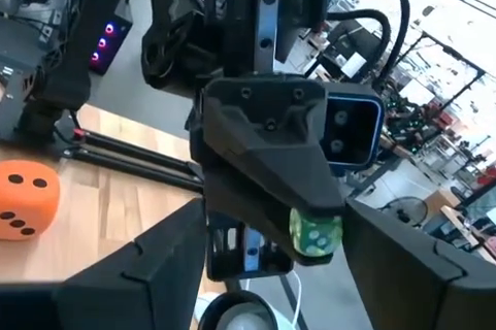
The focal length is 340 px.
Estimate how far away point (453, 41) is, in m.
4.51
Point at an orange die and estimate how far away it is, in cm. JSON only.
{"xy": [19, 202], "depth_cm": 42.0}
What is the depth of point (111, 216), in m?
0.60
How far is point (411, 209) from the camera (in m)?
3.76
